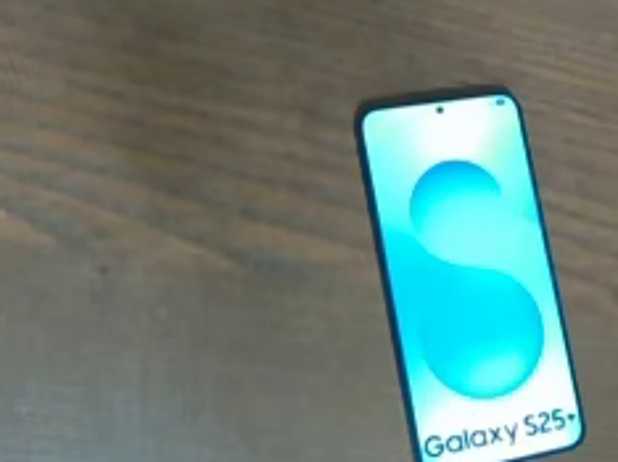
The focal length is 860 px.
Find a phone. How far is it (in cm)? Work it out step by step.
Pixel: (492, 407)
Endpoints: (385, 293), (549, 262)
Span in pixels = √((549 - 385)² + (293 - 262)²) = 167 px
True span ≈ 7.3 cm
Distance from the camera = focal length · true span / span in pixels = 860 · 7.3 / 167 = 37.6 cm
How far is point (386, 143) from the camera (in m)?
0.366
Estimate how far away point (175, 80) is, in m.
0.359
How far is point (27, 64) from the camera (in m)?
0.346
